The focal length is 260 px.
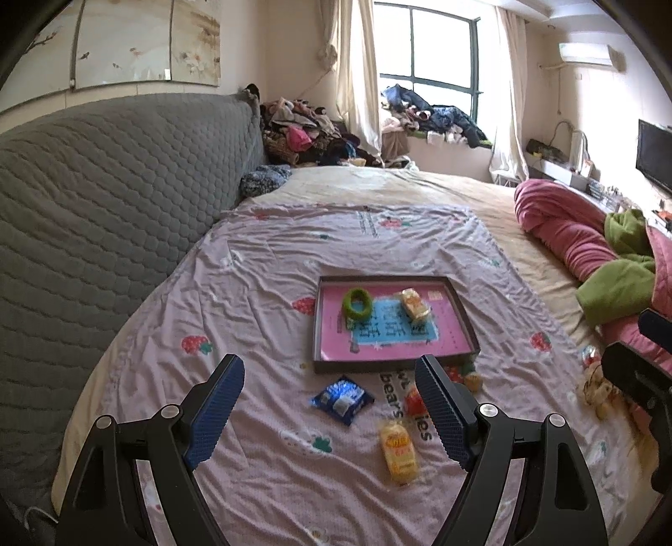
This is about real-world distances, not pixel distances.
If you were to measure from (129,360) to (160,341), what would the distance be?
0.09 metres

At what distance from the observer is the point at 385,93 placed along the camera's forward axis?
7.536ft

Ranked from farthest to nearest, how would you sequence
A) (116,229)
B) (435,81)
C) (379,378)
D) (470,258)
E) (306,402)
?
(435,81), (470,258), (116,229), (379,378), (306,402)

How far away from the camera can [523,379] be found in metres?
0.37

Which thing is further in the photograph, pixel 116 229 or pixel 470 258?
pixel 470 258

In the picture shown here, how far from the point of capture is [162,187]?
65.8 cm

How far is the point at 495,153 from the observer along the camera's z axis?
7.586 feet

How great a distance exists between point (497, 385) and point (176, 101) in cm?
135.8

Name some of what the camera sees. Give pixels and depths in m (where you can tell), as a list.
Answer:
- grey quilted headboard [105,201]
- dark-rimmed tray [462,313]: 0.496 m
- green ring [357,304]
- blue packet [342,397]: 0.367 m
- yellow snack packet [415,303]: 0.515 m

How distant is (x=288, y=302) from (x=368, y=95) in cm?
242.3

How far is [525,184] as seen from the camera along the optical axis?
0.81m

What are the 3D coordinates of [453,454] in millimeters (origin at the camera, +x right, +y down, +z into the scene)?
(41, 56, 67)

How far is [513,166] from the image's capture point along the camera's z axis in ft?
6.80

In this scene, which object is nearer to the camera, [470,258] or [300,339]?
[300,339]

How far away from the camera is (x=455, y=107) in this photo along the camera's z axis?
2.31 meters

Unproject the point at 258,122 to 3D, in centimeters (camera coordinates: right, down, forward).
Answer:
(-46.8, -104.0, 135.0)

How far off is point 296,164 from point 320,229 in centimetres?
116.2

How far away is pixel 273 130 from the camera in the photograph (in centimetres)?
163.6
